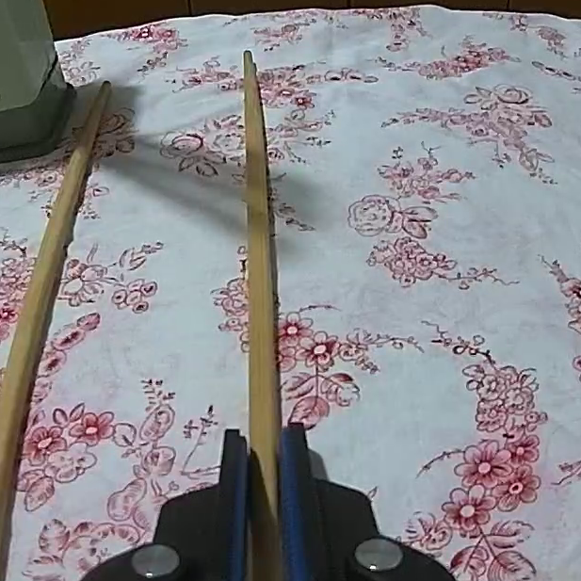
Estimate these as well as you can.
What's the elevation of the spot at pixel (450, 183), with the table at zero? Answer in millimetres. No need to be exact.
0 millimeters
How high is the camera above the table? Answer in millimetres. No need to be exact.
123 millimeters
